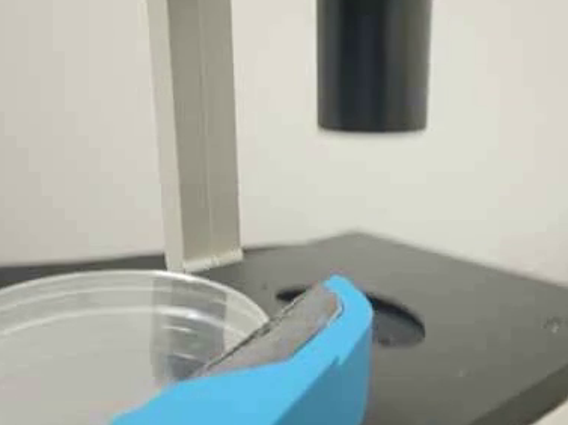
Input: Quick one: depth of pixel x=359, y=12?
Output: 25.2 cm
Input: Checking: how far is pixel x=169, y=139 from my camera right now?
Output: 37.6 cm
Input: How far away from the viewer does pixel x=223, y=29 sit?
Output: 38.1 cm
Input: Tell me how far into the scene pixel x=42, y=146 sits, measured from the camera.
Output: 79.3 cm
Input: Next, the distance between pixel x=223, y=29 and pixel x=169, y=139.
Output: 7.0 cm
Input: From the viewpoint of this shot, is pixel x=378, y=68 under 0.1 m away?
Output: no
